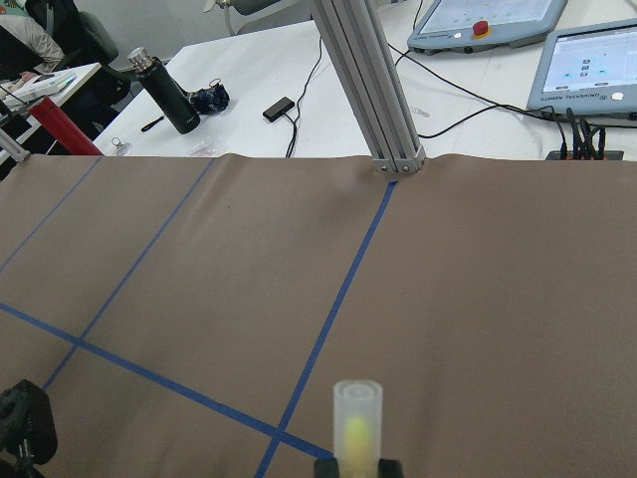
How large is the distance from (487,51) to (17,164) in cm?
129.0

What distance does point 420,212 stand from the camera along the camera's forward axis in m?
0.582

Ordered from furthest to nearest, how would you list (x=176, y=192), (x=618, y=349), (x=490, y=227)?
1. (x=176, y=192)
2. (x=490, y=227)
3. (x=618, y=349)

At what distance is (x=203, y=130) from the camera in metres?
1.216

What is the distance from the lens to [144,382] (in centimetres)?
59.6

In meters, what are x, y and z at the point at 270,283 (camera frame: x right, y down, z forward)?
(-0.065, 0.062, 0.615)

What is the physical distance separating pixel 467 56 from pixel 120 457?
91.7 cm

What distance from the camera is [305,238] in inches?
25.19

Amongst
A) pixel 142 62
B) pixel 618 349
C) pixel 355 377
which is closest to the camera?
pixel 618 349

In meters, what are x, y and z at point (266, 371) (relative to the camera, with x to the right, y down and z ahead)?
(-0.060, 0.155, 0.528)

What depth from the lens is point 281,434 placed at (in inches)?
18.60

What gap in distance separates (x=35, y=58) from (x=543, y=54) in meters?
1.917

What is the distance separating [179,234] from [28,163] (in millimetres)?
817

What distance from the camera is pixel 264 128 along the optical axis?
3.578 ft

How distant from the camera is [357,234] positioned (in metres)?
0.604

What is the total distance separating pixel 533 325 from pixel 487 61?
2.115 ft

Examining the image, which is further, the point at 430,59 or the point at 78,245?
the point at 430,59

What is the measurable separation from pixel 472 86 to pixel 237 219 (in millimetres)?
513

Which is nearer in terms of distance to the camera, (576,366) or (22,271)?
(576,366)

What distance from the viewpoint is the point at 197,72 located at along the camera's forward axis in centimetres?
149.7

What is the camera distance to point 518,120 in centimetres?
76.3

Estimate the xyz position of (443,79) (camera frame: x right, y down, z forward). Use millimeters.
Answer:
(251, -318, 923)
